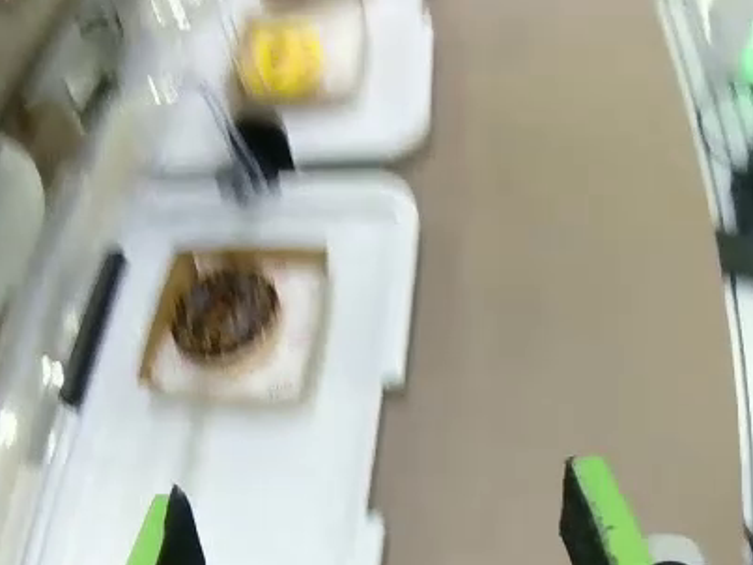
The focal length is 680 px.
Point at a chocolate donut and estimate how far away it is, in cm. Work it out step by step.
Position in the image: (221, 311)
Endpoints: (178, 345), (271, 283)
Apparent size = √((271 - 178)² + (345 - 283)²) = 112 px
Physical size ≈ 9.0 cm
Distance from the camera = focal length · physical size / apparent size = 680 · 9.0 / 112 = 54.6 cm
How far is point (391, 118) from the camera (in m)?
0.624
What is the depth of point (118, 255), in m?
0.373
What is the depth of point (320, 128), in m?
0.630
